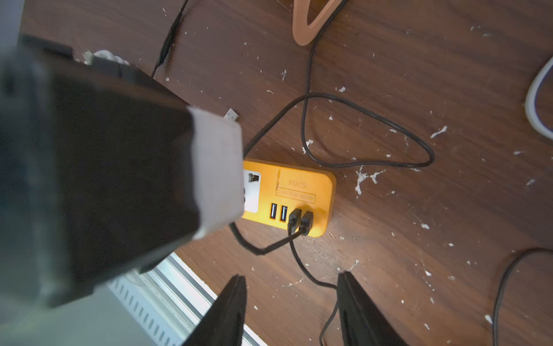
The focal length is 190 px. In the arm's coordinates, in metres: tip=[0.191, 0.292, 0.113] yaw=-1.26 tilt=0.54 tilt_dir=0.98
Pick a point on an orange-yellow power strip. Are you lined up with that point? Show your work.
Orange-yellow power strip: pixel (281, 188)
Where the gripper would land: (310, 237)
Error right in the picture ≈ -0.025 m
Error up in the picture ≈ 0.036 m
Picture right, in the arm's axes = (cos(yaw), sin(yaw)) = (cos(-1.26), sin(-1.26)) = (0.306, -0.952)
Picture up, in the arm's axes = (-sin(yaw), cos(yaw)) = (0.952, 0.306)
Move = error right × picture right + error up × picture up = -0.025 × (0.306, -0.952) + 0.036 × (0.952, 0.306) = (0.027, 0.035) m
New position = tip + move = (0.191, 0.292) + (0.027, 0.035) = (0.218, 0.327) m
Length of the move = √(0.027² + 0.035²) = 0.044 m
Lined up (within 0.02 m)? 0.044 ≥ 0.02, so no
